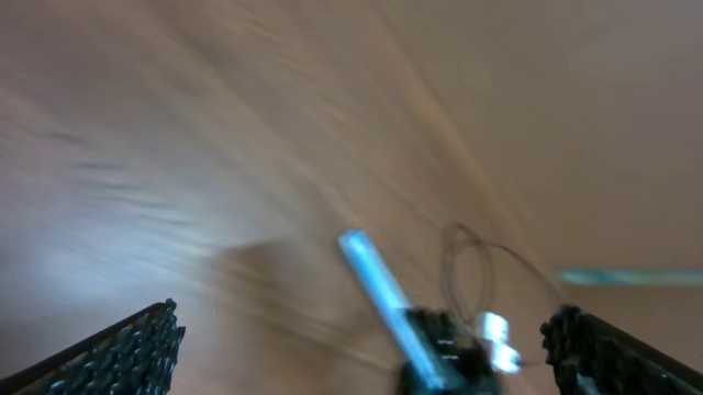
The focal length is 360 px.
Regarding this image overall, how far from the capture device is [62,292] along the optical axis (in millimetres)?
302

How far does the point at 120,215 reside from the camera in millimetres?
340

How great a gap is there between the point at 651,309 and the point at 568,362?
114.0 cm

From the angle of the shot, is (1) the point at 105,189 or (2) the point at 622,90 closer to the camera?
(1) the point at 105,189

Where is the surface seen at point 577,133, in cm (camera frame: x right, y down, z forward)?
(46.4, -13.5, 73.2)

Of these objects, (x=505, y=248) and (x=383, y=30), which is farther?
(x=505, y=248)

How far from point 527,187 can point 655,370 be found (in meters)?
0.914

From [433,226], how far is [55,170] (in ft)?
1.864

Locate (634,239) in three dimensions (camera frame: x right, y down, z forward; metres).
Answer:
(0.713, 0.104, 0.893)

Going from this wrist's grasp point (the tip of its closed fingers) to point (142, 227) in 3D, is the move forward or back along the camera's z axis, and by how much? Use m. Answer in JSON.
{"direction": "forward", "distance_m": 0.255}

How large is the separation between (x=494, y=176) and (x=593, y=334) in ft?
2.913

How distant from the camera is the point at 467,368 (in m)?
0.332

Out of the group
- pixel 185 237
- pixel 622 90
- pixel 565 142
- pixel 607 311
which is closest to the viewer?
pixel 185 237

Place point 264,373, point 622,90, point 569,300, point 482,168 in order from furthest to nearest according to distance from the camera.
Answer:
point 569,300 → point 482,168 → point 622,90 → point 264,373

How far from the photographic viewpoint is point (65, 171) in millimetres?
316

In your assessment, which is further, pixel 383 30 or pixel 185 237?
pixel 383 30

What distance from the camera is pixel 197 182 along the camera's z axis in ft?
1.294

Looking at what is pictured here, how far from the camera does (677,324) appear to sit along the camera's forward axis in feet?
2.855

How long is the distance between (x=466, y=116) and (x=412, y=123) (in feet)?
0.581

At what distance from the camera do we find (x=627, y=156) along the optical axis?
2.387 ft

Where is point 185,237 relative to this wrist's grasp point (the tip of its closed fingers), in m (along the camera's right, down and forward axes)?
(-0.177, 0.008, 0.282)

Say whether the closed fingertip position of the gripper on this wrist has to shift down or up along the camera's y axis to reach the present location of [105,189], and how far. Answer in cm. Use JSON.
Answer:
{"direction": "up", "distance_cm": 4.2}

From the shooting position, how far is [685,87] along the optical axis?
59.4cm

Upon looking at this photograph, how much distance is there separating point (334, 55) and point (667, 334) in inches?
40.39

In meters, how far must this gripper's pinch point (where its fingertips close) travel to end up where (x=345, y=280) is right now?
0.431

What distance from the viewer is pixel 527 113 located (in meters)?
0.738

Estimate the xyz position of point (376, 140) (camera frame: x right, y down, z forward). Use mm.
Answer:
(41, -99, 613)
